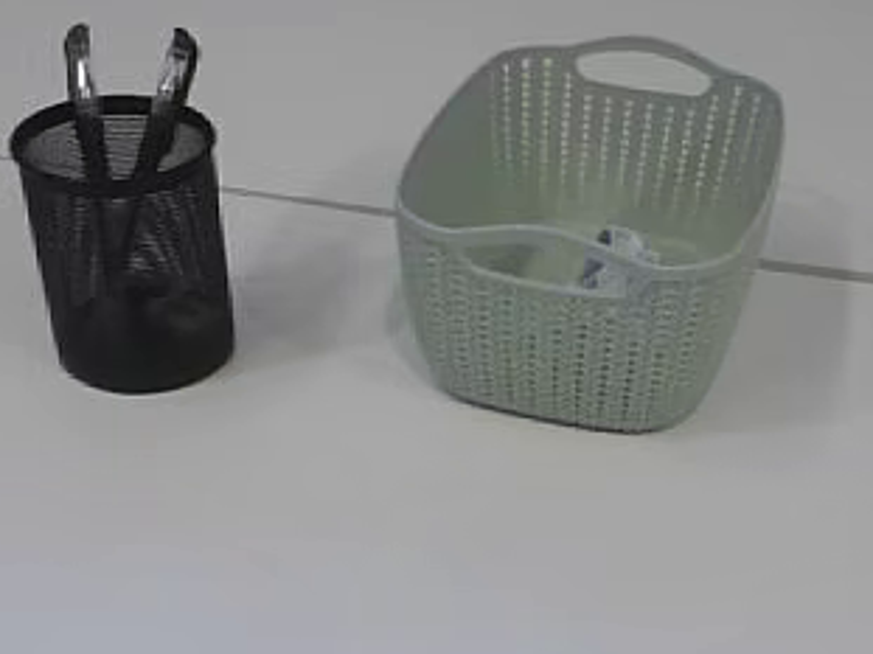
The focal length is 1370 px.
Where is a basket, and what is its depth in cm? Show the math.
Pixel: (545, 321)
Opposite edges: (403, 184), (753, 265)
Apparent size = √((753 − 403)² + (265 − 184)²) = 359 px
True size ≈ 15.9 cm
Distance from the camera = focal length × true size ÷ apparent size = 1370 × 15.9 ÷ 359 = 60.7 cm
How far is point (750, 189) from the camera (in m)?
0.69
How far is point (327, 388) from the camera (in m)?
0.62
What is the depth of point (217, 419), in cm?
59.7
